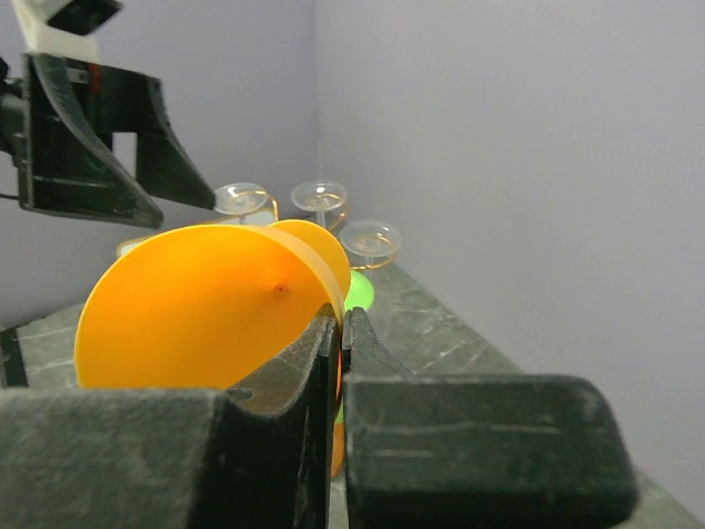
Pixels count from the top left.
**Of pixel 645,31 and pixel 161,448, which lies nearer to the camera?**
Pixel 161,448 is closer to the camera.

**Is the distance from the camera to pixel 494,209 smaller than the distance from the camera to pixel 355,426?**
Nope

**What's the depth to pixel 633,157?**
About 0.491 metres.

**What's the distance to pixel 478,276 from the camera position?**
I'd say 0.781 metres.

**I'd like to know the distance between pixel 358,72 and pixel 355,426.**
About 0.880 metres apart.

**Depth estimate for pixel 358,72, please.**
About 0.833 metres.

